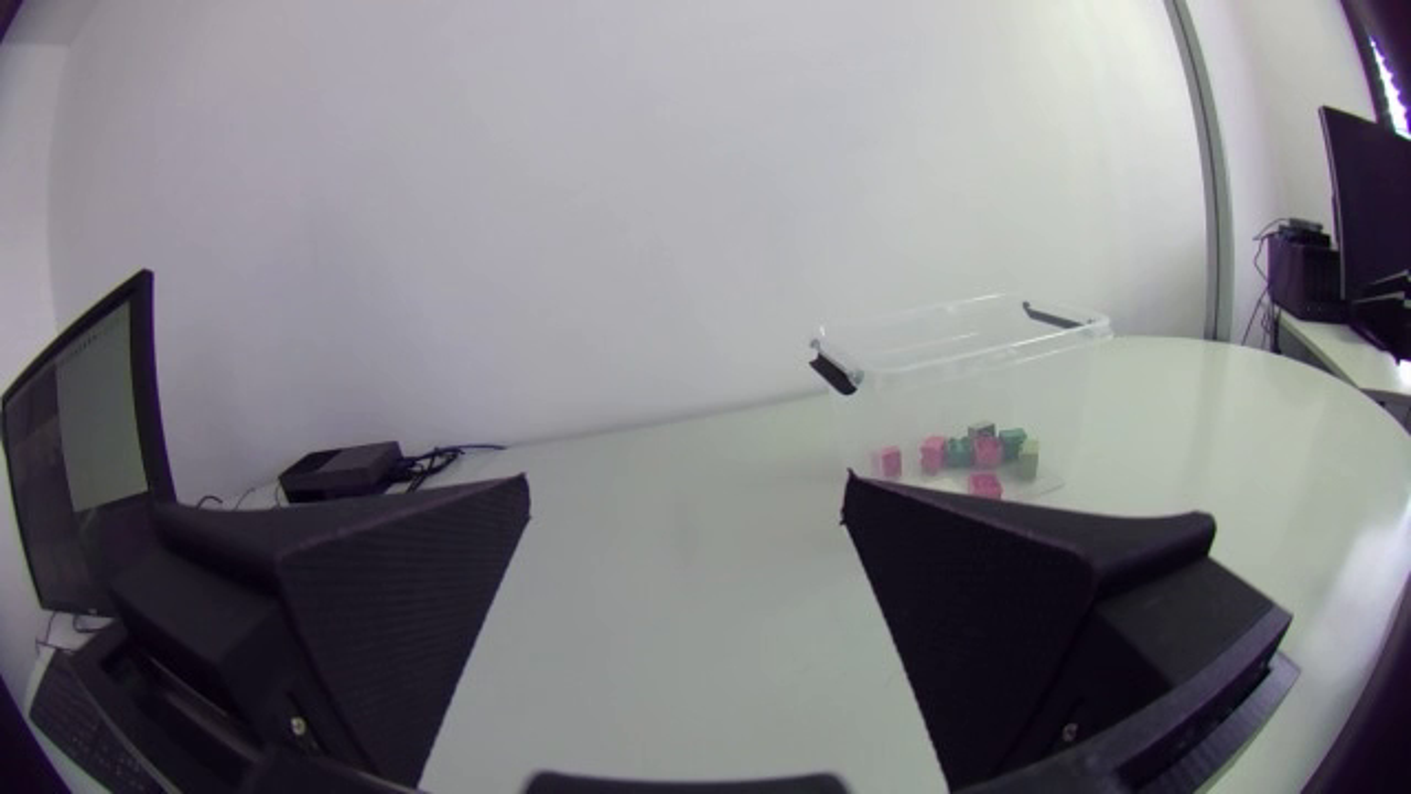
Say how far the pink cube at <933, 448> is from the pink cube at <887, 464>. The distance is about 1.6 in.
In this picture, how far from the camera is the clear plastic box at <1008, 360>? The depth is 13.3 in.
